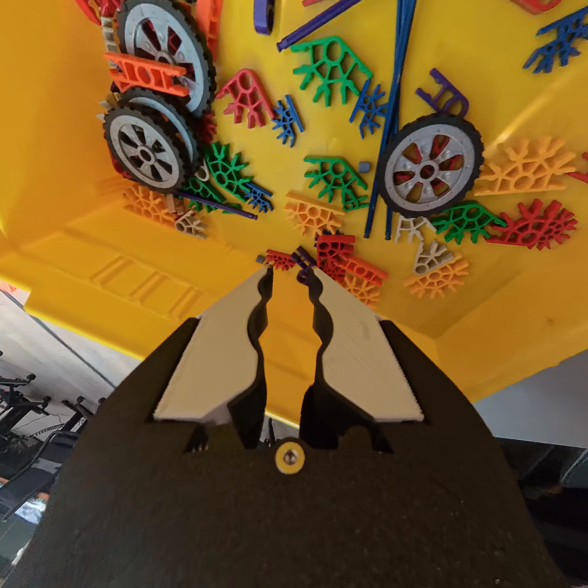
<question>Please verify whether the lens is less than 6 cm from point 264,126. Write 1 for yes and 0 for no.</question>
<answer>0</answer>
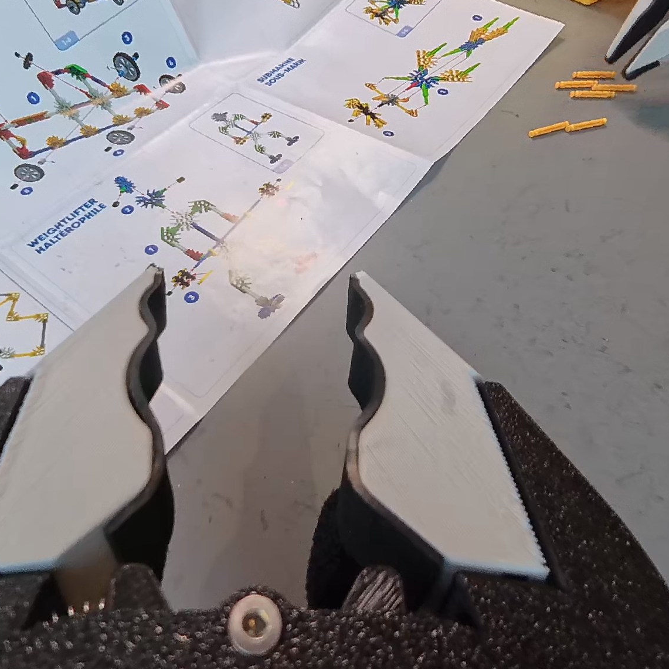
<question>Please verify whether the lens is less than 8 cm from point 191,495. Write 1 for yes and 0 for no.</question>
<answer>0</answer>
